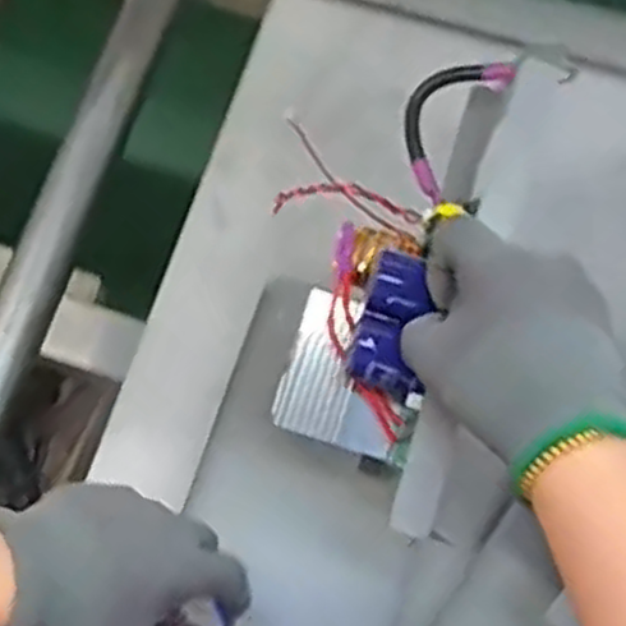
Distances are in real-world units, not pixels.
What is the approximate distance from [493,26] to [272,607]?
482mm

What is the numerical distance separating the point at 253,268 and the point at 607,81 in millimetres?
326

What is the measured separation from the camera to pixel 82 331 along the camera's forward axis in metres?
0.95

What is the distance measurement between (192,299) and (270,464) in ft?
0.43

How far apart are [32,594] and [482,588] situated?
341 millimetres

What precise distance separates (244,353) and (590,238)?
26.4 centimetres

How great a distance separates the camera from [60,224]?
74.4 cm

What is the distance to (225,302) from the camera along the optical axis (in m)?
0.70

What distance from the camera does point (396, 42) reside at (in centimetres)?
76.4

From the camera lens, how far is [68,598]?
1.402ft

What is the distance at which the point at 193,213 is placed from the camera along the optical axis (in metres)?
0.74

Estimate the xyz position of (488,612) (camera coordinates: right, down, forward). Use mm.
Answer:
(114, 197, 653)

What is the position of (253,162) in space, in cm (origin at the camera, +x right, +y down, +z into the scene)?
(-4.6, -11.2, 72.6)

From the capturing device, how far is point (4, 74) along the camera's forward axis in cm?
134.6

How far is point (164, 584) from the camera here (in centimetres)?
46.0

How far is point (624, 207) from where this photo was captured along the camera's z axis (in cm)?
73.8

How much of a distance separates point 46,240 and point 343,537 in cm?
31.8

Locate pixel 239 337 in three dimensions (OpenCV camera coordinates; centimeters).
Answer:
(-5.4, 1.8, 68.8)
